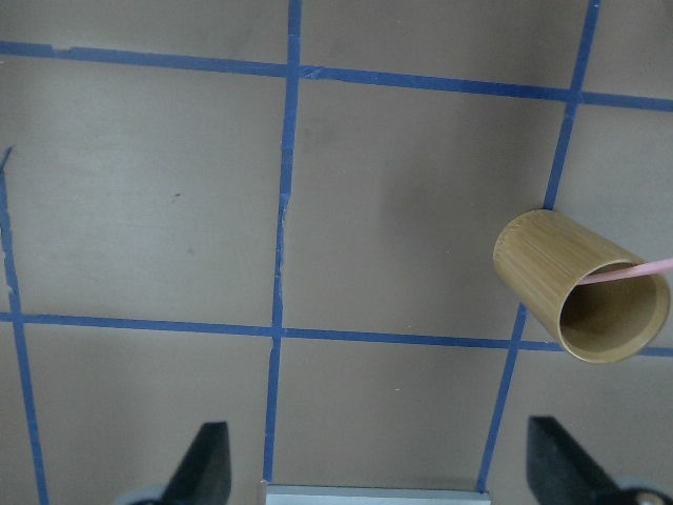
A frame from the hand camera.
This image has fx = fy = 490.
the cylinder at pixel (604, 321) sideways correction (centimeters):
right 19.6
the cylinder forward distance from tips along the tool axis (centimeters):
22.5
